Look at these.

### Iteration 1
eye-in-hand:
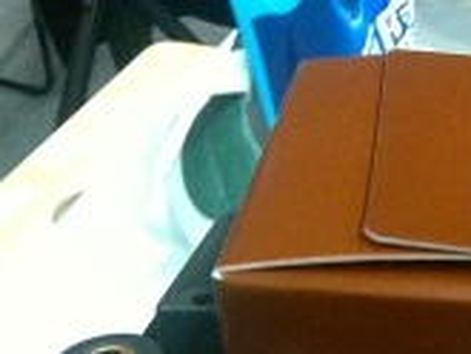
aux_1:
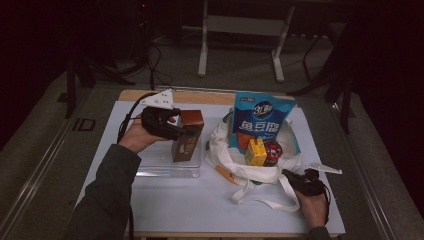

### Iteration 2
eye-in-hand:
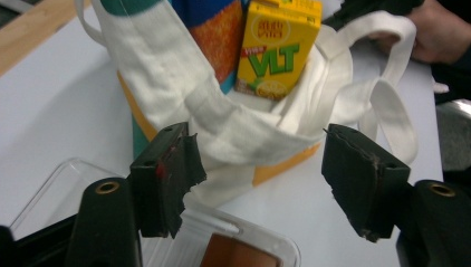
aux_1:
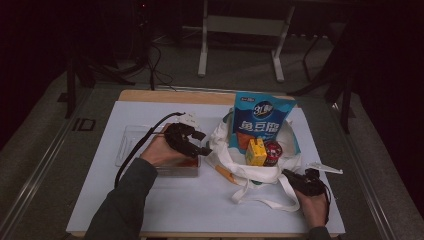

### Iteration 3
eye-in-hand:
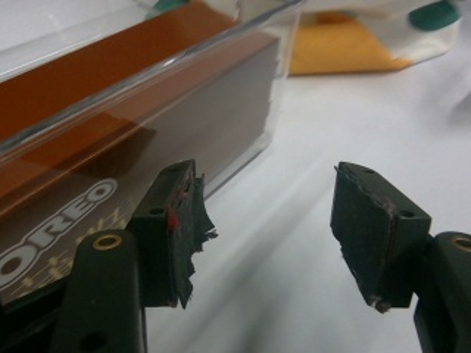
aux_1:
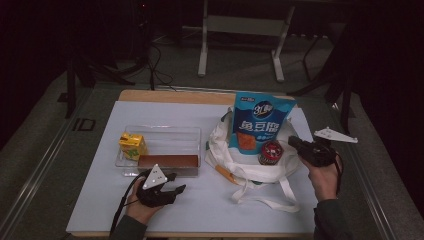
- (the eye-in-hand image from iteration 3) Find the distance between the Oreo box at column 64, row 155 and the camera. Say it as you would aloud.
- Eight centimetres.
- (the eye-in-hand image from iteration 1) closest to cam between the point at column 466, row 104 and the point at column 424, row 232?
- The point at column 424, row 232.
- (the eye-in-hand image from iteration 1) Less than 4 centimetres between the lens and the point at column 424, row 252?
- Nope.
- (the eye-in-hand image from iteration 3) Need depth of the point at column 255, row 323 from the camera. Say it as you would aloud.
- Twelve centimetres.
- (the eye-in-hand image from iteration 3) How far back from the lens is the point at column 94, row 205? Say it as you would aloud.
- Ten centimetres.
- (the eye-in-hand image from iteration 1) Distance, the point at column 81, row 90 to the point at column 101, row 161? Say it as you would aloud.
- One hundred three centimetres.
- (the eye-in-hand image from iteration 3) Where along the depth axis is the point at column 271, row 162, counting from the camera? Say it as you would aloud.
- Seventeen centimetres.
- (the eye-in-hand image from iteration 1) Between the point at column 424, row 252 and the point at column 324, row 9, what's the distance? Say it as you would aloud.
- Twenty-one centimetres.
